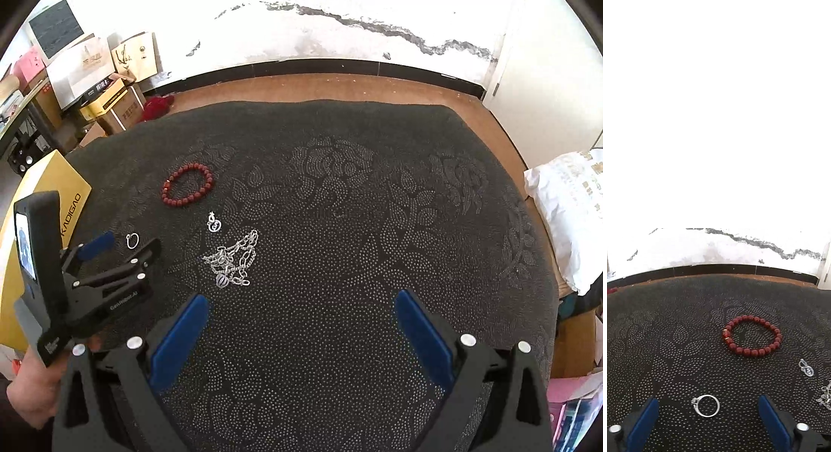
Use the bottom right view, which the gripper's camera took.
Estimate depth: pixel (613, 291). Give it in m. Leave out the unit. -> 1.075
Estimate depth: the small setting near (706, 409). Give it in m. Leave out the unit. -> 0.110
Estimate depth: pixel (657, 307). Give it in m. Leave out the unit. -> 0.204
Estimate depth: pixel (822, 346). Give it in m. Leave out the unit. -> 0.164
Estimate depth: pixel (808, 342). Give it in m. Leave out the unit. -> 0.167
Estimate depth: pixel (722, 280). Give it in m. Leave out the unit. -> 0.269
